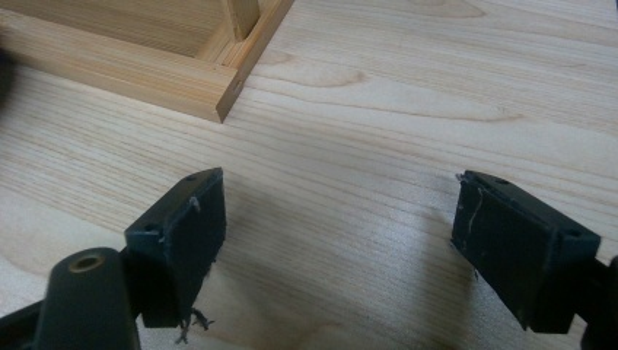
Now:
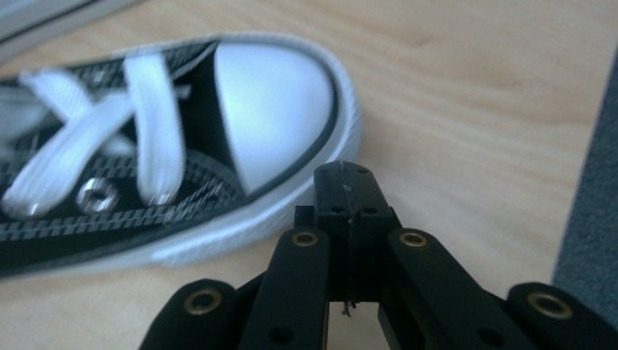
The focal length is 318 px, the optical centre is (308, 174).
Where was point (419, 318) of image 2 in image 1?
on the gripper
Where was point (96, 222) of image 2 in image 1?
out of view
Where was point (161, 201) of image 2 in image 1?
out of view
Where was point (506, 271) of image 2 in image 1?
out of view
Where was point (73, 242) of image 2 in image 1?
out of view
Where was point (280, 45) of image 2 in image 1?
out of view
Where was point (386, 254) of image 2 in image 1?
on the gripper
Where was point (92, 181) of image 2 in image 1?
out of view
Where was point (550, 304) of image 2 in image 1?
on the gripper
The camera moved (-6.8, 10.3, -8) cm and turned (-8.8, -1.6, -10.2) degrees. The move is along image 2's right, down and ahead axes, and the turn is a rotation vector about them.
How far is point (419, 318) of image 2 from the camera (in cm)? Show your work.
Match in image 1: it moves with the camera, so can't triangulate
Estimated depth ≈ 5.7 cm
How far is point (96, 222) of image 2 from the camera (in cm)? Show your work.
Match in image 1: out of view, so can't triangulate
Estimated depth ≈ 10.3 cm
